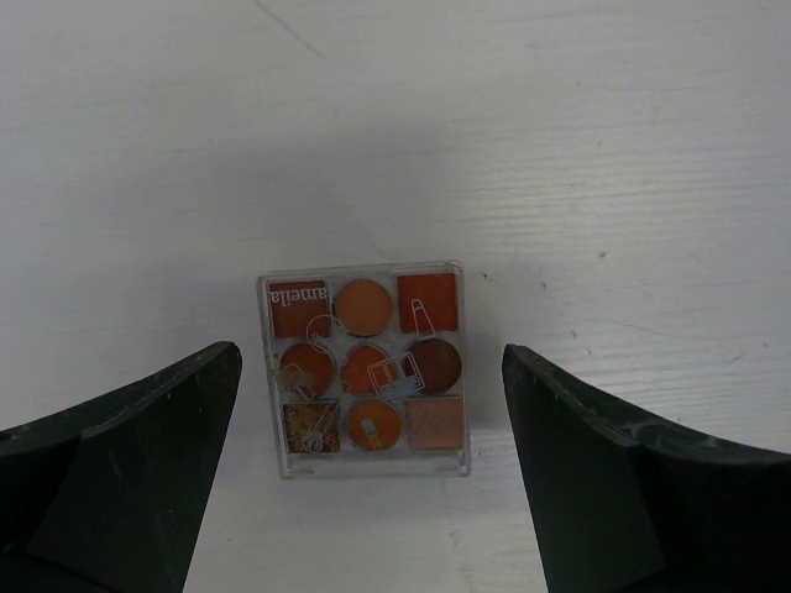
Prompt: Range to the eyeshadow palette? I need it in meters. Number only.
Response: 0.160

Prompt: I'd like to know the width of the eyeshadow palette. I need it in meters. Number only.
Response: 0.066

